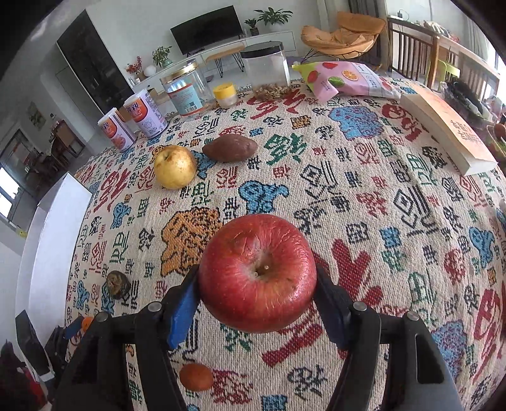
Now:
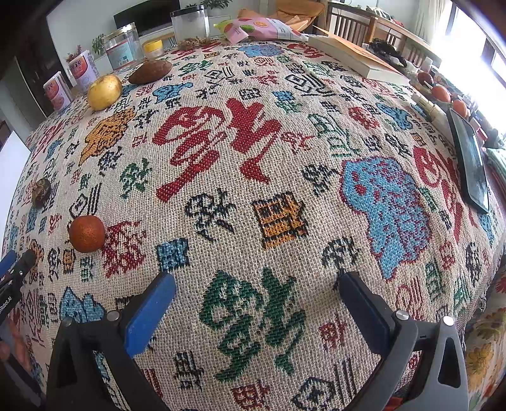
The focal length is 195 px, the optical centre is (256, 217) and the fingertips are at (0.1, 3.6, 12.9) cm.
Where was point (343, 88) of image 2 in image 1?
[445, 211]
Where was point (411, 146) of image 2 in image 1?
[482, 292]
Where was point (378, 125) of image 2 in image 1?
[463, 274]
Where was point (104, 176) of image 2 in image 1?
[200, 314]
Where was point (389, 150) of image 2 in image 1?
[461, 311]
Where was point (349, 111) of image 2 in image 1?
[445, 258]
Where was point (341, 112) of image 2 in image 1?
[438, 261]
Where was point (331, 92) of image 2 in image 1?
[434, 224]
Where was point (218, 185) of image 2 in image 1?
[317, 362]
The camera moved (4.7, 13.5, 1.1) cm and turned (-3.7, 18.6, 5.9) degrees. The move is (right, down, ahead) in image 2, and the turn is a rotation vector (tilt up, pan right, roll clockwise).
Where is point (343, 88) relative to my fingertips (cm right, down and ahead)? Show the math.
Same point in image 1: (445, 211)
Lens distortion: too large to triangulate
Depth by eye ≈ 20.2 cm
Right of the camera ≈ 11.9 cm
Down from the camera ≈ -17.5 cm
Offset = (right, down, depth) - fingertips = (11.9, -17.5, 20.2) - (0.1, 3.6, 12.9) = (11.8, -21.1, 7.3) cm
Would closing now pinch that exact spot? no
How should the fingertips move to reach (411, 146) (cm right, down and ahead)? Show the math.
Same point in image 1: (482, 292)
Lens distortion: too large to triangulate
Depth by eye ≈ 16.0 cm
Right of the camera ≈ 18.0 cm
Down from the camera ≈ -8.2 cm
Offset = (right, down, depth) - fingertips = (18.0, -8.2, 16.0) - (0.1, 3.6, 12.9) = (17.9, -11.8, 3.1) cm
Would closing now pinch that exact spot? no
